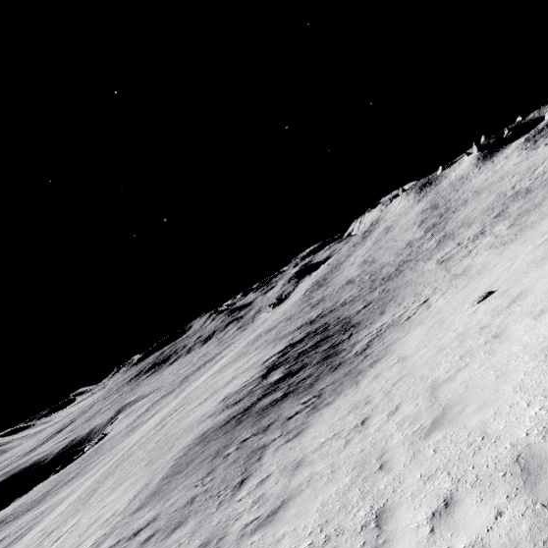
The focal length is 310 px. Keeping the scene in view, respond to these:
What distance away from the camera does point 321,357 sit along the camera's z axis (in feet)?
67.9

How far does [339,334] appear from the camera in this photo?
25.2m

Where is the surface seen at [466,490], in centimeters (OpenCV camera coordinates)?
(253, 285, 401)

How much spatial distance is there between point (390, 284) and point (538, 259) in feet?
73.3

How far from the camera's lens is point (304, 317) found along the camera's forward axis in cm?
4527

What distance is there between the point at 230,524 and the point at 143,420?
64.2 m

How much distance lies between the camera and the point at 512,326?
799cm

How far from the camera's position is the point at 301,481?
24.3ft

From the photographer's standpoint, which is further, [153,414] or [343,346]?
[153,414]

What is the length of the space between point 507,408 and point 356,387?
7.67 metres

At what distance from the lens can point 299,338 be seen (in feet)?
104

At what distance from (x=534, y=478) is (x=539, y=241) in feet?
49.7

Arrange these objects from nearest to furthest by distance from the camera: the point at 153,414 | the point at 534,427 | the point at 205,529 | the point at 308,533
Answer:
the point at 534,427 → the point at 308,533 → the point at 205,529 → the point at 153,414

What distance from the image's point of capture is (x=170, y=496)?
37.3 ft

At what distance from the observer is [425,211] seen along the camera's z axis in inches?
2802

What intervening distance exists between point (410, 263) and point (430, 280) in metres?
14.0

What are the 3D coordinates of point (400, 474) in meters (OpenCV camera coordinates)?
(2.19, 3.50, 5.32)

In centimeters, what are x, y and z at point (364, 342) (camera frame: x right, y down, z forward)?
(561, 428, 1926)

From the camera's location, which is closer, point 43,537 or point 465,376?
point 465,376

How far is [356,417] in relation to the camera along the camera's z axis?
30.4ft

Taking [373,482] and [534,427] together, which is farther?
[373,482]

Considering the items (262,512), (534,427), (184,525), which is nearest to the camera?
(534,427)

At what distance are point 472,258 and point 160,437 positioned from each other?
90.0ft
